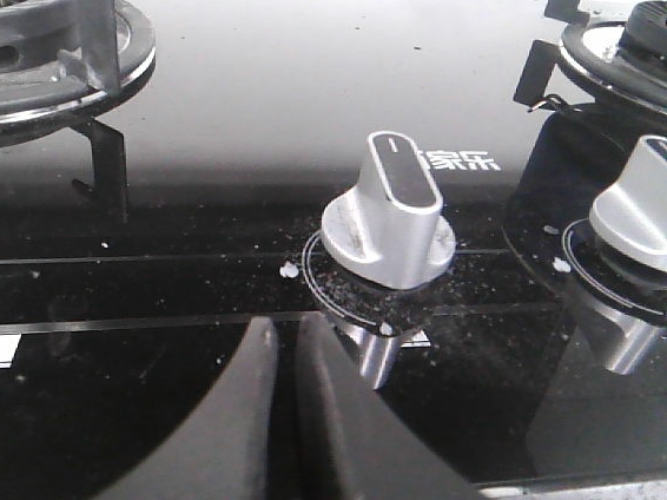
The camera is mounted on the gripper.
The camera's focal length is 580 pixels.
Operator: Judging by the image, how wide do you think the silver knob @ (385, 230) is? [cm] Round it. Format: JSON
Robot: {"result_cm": 4}
